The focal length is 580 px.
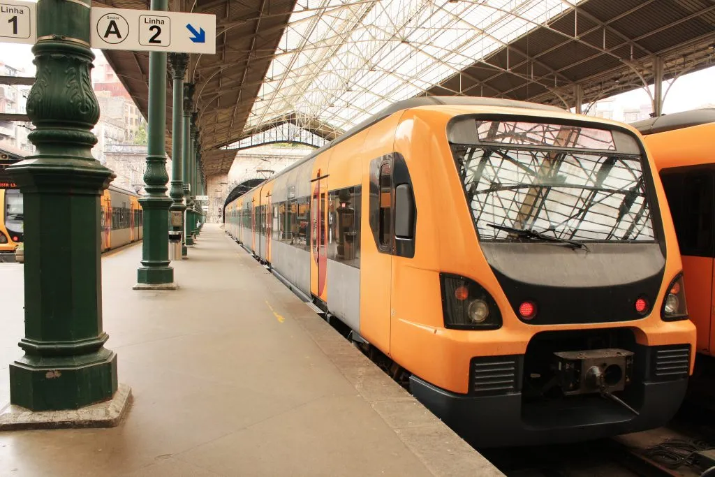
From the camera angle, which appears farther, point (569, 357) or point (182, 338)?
point (182, 338)

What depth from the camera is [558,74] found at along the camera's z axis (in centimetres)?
2523

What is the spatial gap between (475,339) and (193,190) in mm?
35022

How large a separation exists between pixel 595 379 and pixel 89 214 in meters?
3.76

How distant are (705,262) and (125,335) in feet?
20.3

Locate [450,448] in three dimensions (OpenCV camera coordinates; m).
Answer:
(0.58, 1.30, 3.61)

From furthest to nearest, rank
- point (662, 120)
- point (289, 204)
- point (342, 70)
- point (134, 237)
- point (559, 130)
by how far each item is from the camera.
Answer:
point (342, 70) → point (134, 237) → point (289, 204) → point (662, 120) → point (559, 130)

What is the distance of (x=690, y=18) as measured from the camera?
17562mm

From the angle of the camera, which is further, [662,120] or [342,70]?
[342,70]

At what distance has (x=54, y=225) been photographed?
394 centimetres

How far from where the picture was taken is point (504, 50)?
26656mm

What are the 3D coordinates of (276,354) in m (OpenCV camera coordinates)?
(-0.84, 1.21, 6.07)

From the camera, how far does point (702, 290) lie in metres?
5.38

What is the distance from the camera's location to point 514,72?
27.8 metres

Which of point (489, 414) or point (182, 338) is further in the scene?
point (182, 338)

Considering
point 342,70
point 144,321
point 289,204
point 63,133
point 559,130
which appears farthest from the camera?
point 342,70

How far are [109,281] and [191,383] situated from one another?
27.1 feet

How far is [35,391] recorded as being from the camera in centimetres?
388

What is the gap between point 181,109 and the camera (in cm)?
1714

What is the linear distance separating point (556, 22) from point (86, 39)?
836 inches

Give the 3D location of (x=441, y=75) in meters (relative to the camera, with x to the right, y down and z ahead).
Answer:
(5.00, -9.66, 34.50)

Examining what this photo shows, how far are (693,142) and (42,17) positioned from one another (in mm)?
5573

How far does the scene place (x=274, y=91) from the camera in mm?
44312
